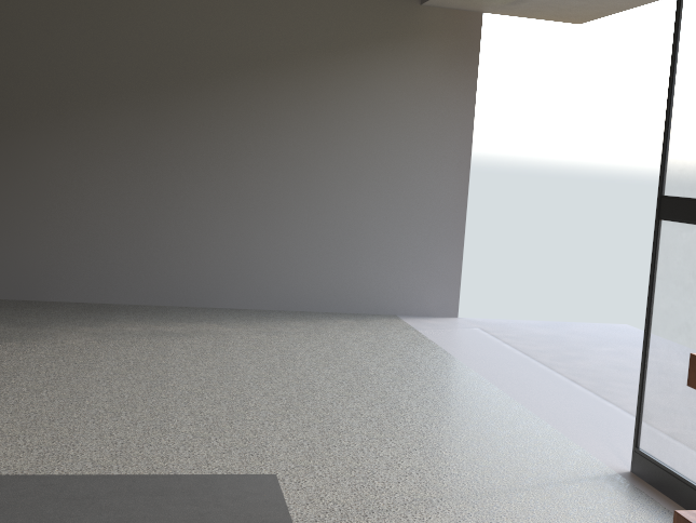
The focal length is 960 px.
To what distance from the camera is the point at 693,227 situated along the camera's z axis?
572 cm

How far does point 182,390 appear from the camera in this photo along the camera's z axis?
14.8 feet

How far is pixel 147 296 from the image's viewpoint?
6886 millimetres

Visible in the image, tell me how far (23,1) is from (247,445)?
412cm

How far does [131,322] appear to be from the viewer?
617 cm

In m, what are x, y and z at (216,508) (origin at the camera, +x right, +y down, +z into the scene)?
(-0.41, 0.77, 3.05)

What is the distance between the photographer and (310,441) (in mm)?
3837

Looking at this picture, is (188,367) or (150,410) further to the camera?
(188,367)

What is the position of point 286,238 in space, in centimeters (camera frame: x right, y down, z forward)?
(-45, -17, 702)

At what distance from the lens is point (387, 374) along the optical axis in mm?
5159

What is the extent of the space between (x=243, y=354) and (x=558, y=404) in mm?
1777

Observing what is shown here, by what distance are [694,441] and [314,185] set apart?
13.1ft

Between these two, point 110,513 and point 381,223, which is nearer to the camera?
point 110,513

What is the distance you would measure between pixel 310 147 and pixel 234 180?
0.60 meters

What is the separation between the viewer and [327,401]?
14.7 feet

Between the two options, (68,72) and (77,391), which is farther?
(68,72)

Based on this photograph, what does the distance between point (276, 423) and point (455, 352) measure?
2077 millimetres

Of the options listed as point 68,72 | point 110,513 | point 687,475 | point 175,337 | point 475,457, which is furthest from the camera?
point 687,475

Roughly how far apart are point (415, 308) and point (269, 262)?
117cm

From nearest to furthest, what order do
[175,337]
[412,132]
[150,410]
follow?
1. [150,410]
2. [175,337]
3. [412,132]

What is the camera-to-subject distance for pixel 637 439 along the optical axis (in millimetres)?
3675

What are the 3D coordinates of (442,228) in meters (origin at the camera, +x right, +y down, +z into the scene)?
(0.72, -0.25, 7.23)

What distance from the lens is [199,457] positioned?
140 inches
